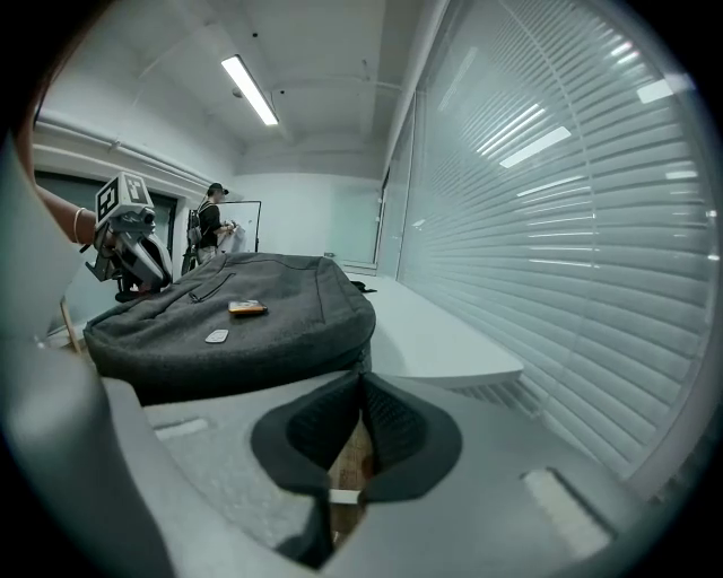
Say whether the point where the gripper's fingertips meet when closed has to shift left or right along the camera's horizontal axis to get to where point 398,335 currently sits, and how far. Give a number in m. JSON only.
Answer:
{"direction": "right", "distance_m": 0.058}

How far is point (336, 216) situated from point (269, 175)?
5.484ft

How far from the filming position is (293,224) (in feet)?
9.690

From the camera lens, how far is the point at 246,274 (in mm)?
306

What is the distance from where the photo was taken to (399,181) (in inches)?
53.05

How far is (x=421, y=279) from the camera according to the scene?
699 mm

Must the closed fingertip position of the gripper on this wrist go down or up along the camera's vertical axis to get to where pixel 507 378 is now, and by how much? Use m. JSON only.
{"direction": "down", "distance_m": 0.060}

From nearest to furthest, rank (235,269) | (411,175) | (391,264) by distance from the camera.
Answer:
(235,269) → (411,175) → (391,264)

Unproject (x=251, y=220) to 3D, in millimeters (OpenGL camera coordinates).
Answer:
(-1754, 1069, -2286)

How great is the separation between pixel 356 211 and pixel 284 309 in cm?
306.5

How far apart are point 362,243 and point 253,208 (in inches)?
74.82

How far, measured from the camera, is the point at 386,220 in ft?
5.902

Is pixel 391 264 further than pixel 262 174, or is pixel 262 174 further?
pixel 262 174

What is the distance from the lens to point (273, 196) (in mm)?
2857

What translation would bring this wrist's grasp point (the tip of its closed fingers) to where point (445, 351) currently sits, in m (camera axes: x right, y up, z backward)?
(0.117, -0.031, -0.102)

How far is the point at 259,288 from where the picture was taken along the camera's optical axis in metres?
0.263

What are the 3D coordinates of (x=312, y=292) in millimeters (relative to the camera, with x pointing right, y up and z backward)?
(-85, -7, -278)

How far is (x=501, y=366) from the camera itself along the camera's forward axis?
0.173 m

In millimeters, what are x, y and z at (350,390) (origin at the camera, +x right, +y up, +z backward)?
(-7, -59, -91)

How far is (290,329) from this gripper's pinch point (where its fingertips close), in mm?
82

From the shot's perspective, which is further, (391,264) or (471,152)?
(391,264)

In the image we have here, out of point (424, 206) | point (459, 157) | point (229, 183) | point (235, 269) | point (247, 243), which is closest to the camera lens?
point (235, 269)

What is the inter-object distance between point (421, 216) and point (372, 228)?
7.653ft

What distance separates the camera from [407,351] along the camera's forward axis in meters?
0.202

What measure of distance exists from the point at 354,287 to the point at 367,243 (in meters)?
2.846

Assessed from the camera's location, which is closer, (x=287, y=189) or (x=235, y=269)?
(x=235, y=269)

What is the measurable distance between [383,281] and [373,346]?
0.740 meters
